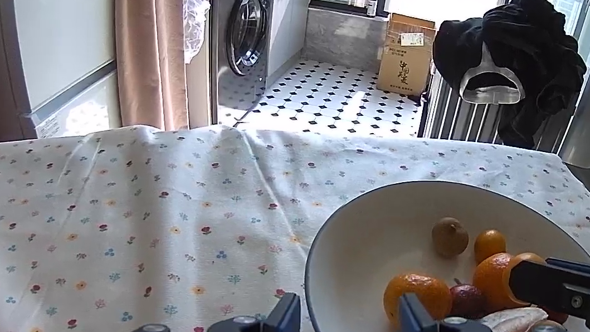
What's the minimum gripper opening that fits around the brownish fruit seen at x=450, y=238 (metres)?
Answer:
0.025 m.
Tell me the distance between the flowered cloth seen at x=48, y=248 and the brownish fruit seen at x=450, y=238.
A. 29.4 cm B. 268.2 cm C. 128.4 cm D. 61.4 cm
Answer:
A
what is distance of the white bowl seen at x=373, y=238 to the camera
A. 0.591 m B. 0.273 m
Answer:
B
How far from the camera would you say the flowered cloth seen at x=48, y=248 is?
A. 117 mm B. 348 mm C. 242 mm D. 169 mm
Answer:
C
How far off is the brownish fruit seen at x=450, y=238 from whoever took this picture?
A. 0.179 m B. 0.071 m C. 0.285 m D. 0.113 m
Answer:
C
